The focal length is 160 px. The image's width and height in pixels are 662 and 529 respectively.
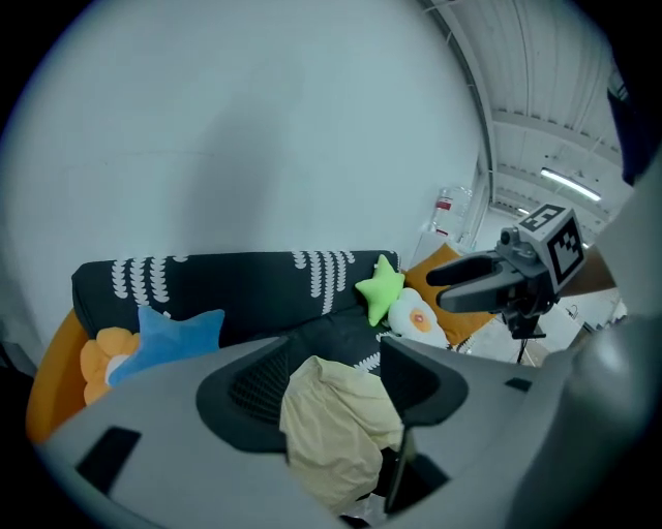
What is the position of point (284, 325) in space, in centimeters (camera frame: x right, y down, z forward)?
(-18.5, 24.7, 57.0)

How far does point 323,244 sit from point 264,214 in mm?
277

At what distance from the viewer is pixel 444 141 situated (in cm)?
86.1

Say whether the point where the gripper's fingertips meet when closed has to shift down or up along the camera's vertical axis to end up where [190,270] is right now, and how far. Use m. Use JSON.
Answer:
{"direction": "up", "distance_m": 0.032}

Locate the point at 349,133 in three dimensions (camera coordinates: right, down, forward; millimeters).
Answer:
(64, -498, 499)

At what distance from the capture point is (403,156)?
0.708 meters

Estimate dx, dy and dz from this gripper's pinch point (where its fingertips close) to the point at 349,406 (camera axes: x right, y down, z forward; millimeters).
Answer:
(38, 342, 227)

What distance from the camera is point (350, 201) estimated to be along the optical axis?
0.649 metres

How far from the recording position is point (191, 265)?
361mm

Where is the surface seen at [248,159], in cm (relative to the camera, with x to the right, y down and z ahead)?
(-24.2, -30.0, 37.3)

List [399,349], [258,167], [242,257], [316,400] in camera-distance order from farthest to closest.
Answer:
[242,257] > [258,167] > [316,400] > [399,349]

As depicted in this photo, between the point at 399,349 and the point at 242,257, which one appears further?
the point at 242,257

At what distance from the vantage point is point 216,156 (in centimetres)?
31.9

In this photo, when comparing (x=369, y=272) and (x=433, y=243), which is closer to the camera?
(x=369, y=272)

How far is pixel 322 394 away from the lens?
0.361 m

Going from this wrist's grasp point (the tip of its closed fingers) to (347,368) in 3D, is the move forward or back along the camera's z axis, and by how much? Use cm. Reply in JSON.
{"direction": "forward", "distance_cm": 33.9}

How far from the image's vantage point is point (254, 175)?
0.404 meters

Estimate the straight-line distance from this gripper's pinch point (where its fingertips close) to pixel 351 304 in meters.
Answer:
0.679

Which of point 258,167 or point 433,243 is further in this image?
point 433,243

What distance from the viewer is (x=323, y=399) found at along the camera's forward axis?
347 mm

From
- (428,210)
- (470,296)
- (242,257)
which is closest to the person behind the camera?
(470,296)

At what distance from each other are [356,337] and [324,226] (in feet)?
1.555

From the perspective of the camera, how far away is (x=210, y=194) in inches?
14.00

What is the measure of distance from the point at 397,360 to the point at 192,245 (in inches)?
21.99

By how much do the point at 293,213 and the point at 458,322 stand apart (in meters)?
0.898

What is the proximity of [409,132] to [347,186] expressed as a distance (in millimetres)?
533

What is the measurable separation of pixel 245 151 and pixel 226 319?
51.5 cm
